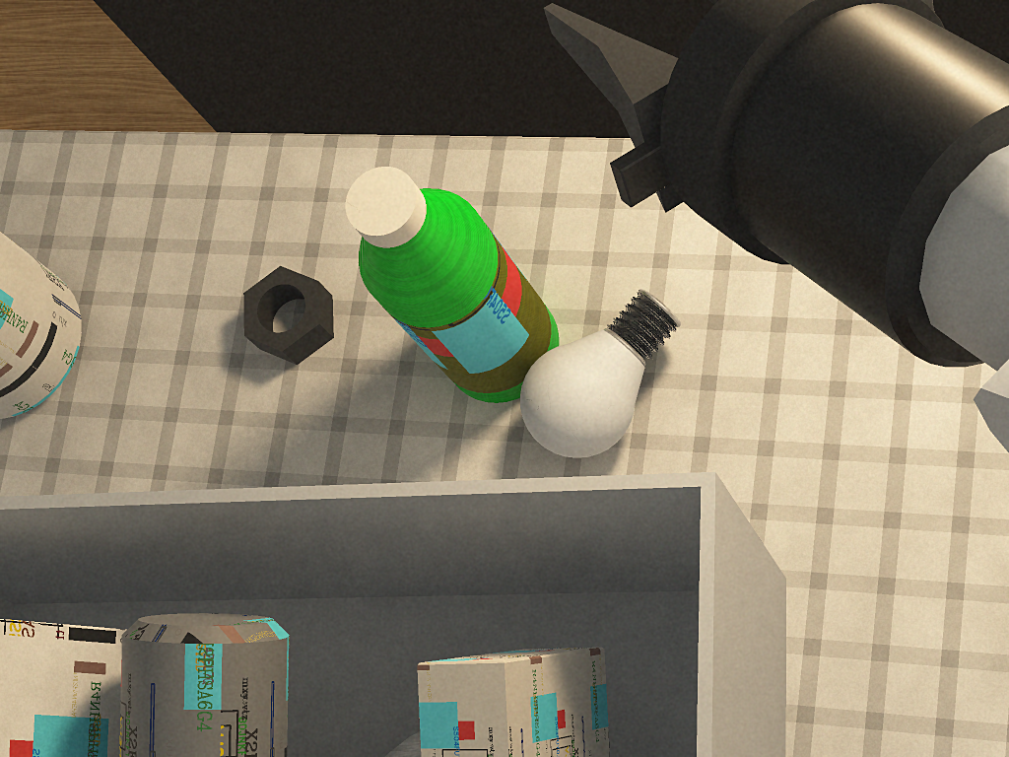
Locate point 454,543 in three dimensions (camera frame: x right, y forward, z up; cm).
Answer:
(-2.1, 90.1, -6.8)

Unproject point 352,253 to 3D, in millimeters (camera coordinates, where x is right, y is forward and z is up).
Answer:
(-75, 1068, 61)

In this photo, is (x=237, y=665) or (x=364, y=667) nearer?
(x=237, y=665)

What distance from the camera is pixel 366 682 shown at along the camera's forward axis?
3.255 ft

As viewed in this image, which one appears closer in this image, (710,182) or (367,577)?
(710,182)

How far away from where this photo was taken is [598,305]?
1023 millimetres

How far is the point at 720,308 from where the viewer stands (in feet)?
3.301

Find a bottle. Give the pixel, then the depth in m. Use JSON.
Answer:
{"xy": [448, 283], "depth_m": 0.901}

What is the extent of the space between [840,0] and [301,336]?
522 millimetres

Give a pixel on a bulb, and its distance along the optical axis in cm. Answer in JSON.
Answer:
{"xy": [594, 380], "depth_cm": 96.0}

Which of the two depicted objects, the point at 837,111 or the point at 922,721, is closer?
the point at 837,111

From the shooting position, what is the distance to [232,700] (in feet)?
2.694

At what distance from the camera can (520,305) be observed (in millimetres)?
961

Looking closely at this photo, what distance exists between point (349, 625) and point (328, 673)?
24 millimetres

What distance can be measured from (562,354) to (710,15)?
0.413 meters

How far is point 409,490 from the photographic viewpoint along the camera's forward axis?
834 millimetres

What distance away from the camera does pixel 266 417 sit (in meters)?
1.052

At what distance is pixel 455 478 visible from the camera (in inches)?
39.97

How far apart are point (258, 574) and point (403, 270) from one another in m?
0.167
